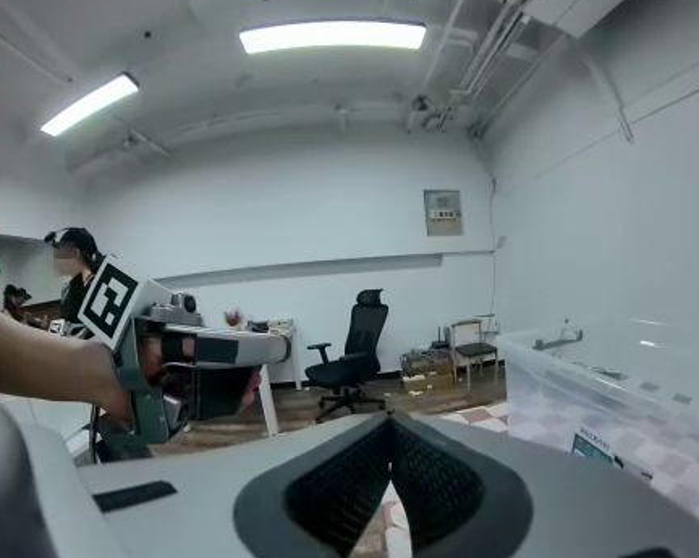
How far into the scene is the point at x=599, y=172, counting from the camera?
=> It's 1.137 m away.
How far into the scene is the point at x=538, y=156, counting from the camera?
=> It's 1.751 m away.
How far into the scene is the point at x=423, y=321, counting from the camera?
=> It's 2.708 m away.
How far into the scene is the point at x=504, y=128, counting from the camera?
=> It's 2.171 m away.
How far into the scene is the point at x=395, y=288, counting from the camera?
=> It's 2.714 m away.
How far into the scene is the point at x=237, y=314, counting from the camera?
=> It's 2.735 m away.
